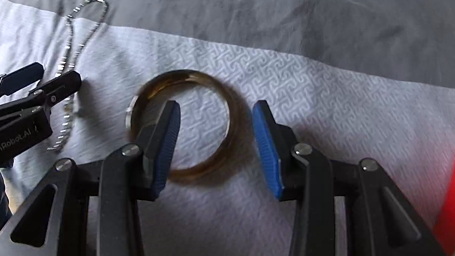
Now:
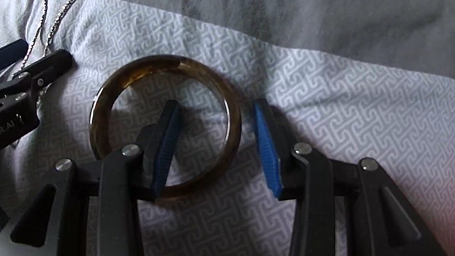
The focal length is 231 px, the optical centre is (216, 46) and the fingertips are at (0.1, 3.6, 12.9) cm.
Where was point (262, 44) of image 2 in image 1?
[255, 50]
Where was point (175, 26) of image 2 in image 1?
[188, 47]
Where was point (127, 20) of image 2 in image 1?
[150, 45]
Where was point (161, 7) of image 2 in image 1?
[176, 34]
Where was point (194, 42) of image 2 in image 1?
[202, 56]
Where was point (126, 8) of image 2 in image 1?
[148, 35]
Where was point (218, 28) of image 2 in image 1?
[221, 45]
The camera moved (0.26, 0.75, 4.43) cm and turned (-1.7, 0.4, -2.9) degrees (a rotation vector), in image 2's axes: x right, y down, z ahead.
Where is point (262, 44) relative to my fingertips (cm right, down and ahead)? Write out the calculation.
Same point in image 1: (255, 50)
Lens distortion: too large to triangulate
Estimated depth ≈ 10.9 cm
Right of the camera = (x - centre x) × depth / focal length = (262 - 216) × 10.9 / 231 = 2.2 cm
Down from the camera = (y - centre y) × depth / focal length = (44 - 46) × 10.9 / 231 = -0.1 cm
From the fingertips = (right, down, depth) - fingertips = (2.2, -0.1, 10.9) - (0.1, 3.6, 12.9) = (2.1, -3.7, -2.0) cm
Between the fingers? no
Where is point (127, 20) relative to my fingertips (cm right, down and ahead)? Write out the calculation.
Same point in image 1: (150, 45)
Lens distortion: too large to triangulate
Estimated depth ≈ 13.1 cm
Right of the camera ≈ -5.4 cm
Down from the camera ≈ -1.6 cm
From the fingertips = (right, down, depth) - fingertips = (-5.4, -1.6, 13.1) - (0.1, 3.6, 12.9) = (-5.5, -5.2, 0.2) cm
Between the fingers? no
